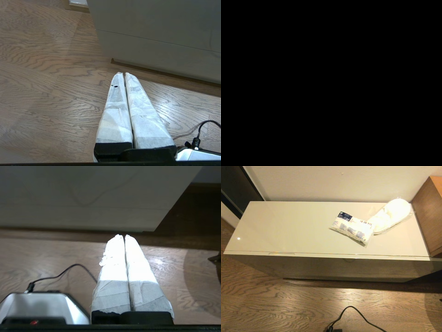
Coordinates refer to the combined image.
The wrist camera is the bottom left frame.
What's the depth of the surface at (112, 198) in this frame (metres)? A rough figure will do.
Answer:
0.54 m.
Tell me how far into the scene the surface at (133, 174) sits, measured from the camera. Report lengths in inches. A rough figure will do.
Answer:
16 in.
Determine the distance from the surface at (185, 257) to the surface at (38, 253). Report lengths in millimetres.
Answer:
909 mm.
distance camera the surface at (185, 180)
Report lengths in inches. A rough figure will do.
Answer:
17 in.
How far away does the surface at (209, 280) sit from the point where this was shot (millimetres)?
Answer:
852 mm.
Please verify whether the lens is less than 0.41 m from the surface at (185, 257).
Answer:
No.
